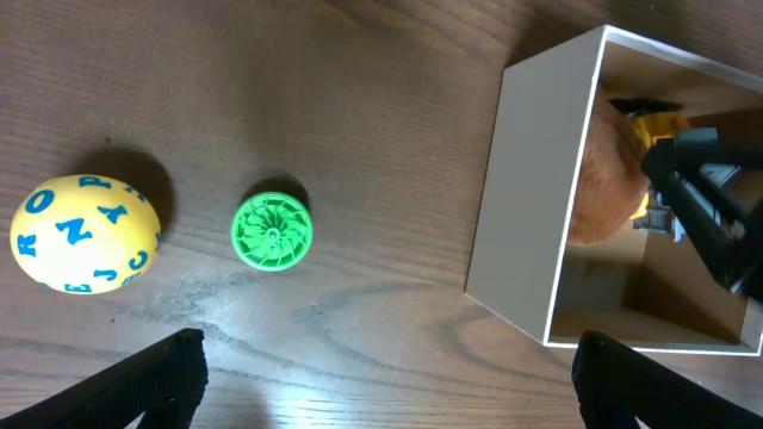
Measured in 3D, the distance from the yellow lettered ball at (82, 232) to the green round toy at (273, 229) is 9.8 centimeters.
Edge to edge, the green round toy spans 5.1 centimeters.
